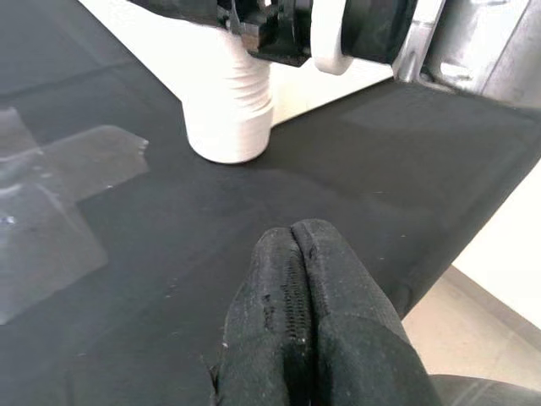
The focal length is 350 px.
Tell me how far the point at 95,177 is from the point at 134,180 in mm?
28

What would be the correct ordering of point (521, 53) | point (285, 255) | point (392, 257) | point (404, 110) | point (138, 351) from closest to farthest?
point (285, 255) → point (521, 53) → point (138, 351) → point (392, 257) → point (404, 110)

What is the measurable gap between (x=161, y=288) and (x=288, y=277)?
0.522ft

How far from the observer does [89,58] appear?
349 millimetres

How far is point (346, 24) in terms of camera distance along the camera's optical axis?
0.137 meters

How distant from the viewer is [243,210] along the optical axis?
0.829ft

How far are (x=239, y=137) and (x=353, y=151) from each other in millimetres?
117

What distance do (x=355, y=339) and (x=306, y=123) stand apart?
0.953ft

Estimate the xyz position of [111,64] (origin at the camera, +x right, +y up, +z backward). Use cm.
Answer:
(-16.4, 14.0, -34.7)

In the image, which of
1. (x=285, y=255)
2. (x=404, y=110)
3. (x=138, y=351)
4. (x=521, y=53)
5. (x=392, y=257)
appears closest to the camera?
(x=285, y=255)

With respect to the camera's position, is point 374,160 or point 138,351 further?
point 374,160

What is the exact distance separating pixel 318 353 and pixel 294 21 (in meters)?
0.137

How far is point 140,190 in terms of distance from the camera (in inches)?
9.91

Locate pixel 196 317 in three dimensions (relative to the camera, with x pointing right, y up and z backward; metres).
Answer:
(-0.045, -0.066, -0.200)

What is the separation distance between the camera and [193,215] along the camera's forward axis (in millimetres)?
245

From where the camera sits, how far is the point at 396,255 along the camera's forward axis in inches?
9.94

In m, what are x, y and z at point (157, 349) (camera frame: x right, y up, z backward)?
(-0.063, -0.079, -0.186)

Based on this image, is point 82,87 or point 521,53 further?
point 82,87

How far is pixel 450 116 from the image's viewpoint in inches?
15.25

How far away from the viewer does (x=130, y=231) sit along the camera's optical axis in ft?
0.754

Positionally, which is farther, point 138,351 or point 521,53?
point 138,351

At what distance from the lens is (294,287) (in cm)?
6.8

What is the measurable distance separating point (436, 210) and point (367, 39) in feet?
0.645
